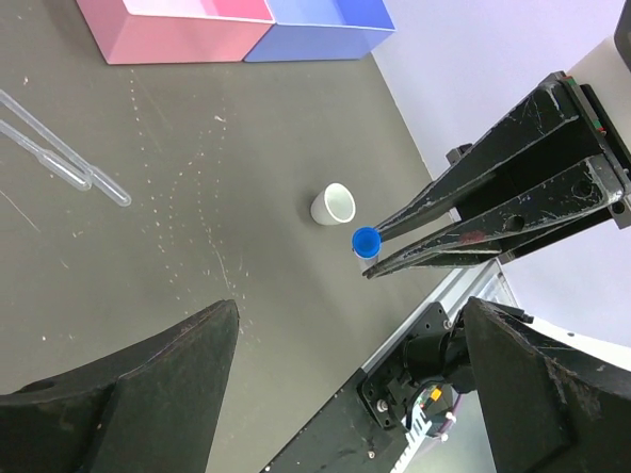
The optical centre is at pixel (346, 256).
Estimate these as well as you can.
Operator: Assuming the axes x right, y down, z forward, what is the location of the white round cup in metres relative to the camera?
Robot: (-0.015, -0.054, 0.472)
